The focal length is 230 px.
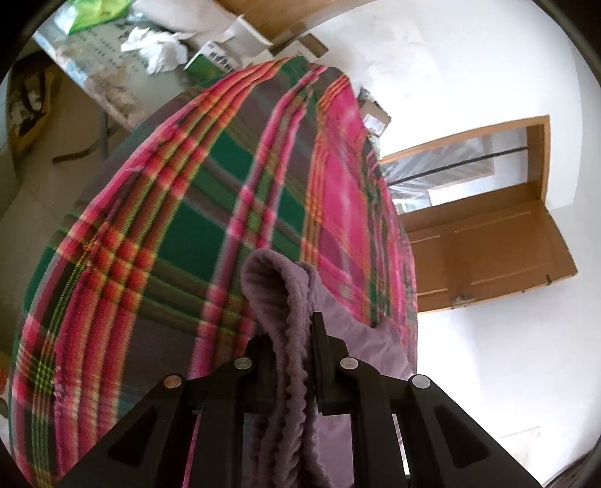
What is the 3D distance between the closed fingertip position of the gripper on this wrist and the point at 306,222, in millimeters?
114

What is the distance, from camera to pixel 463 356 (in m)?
1.26

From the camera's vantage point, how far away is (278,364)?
3.27 inches

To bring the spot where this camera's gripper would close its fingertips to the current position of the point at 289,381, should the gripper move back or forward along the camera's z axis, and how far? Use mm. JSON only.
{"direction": "back", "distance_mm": 51}

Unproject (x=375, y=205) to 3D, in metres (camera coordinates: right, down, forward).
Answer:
(0.160, -0.110, 0.459)

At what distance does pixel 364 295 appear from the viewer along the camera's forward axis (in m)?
0.31

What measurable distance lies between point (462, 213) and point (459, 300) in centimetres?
84.2

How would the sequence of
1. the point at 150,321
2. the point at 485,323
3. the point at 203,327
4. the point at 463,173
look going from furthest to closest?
1. the point at 463,173
2. the point at 485,323
3. the point at 203,327
4. the point at 150,321

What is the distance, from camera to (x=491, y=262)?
125.5cm

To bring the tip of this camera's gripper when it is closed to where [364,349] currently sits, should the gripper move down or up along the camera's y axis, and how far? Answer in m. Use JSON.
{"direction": "down", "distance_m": 0.078}

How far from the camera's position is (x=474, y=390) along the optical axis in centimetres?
106.2

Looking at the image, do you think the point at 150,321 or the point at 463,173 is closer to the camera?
the point at 150,321

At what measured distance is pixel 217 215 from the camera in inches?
5.39

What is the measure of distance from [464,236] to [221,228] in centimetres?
195.9

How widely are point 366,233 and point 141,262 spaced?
0.33m

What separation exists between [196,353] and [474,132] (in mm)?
1703

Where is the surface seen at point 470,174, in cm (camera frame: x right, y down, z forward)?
(150.9, -73.3, 152.8)

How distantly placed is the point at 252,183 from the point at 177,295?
0.339ft

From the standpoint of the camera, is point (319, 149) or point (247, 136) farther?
point (319, 149)

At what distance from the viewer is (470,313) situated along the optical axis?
137.7cm

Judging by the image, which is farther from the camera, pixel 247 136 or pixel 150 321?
pixel 247 136

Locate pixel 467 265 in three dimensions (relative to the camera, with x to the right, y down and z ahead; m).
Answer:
(1.248, 0.058, 1.381)

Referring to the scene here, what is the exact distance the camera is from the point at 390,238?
1.697ft

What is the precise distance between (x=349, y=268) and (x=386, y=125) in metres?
1.16

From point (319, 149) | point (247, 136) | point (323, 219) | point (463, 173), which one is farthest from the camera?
point (463, 173)

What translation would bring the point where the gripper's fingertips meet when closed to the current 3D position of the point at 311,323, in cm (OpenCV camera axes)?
(0.5, -0.6, -3.2)

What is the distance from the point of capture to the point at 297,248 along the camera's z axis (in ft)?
0.65
